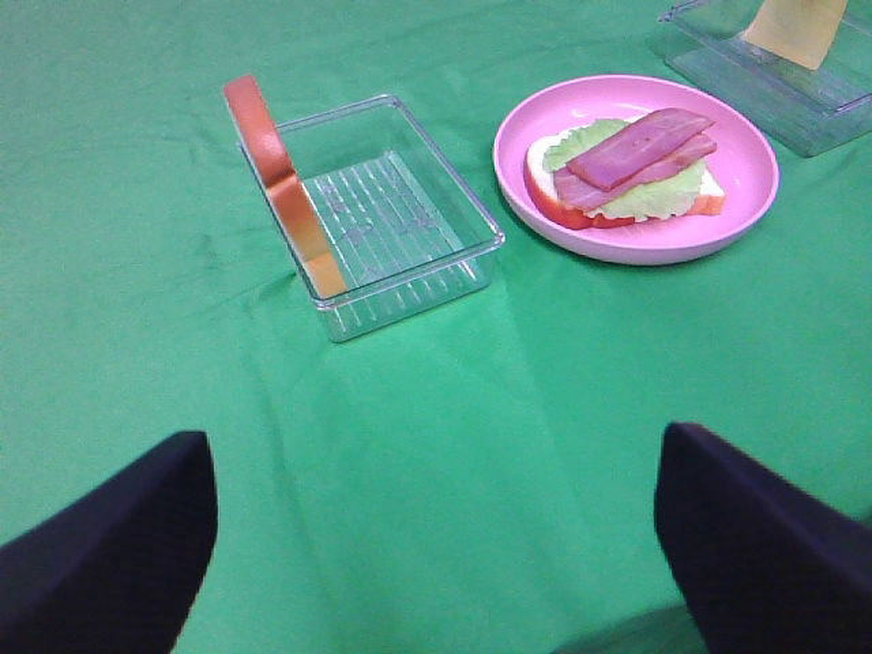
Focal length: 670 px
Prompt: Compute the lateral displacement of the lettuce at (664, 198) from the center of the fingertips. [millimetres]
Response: Right: 174 mm

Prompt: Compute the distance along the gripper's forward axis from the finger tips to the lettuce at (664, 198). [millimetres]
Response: 382 mm

